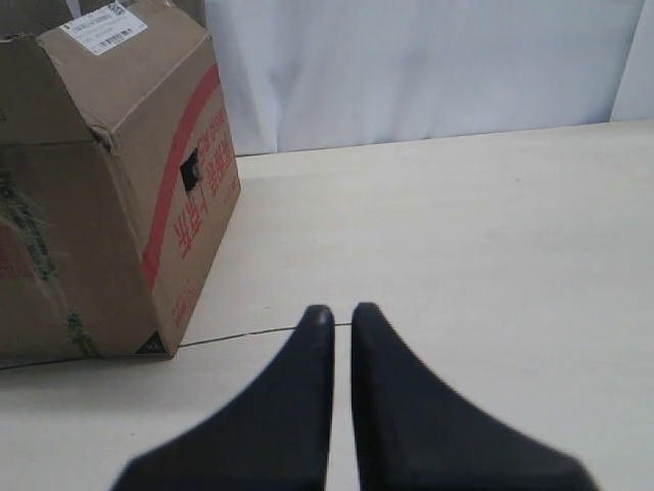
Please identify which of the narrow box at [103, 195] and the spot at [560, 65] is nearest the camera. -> It looks like the narrow box at [103, 195] is nearer.
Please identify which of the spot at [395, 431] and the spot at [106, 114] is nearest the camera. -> It looks like the spot at [395, 431] is nearer.
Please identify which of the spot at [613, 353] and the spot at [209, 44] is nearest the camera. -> It looks like the spot at [613, 353] is nearer.
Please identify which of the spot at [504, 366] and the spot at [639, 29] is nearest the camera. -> It looks like the spot at [504, 366] is nearer.
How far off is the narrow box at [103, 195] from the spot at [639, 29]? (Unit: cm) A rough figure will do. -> Straight line: 62 centimeters.
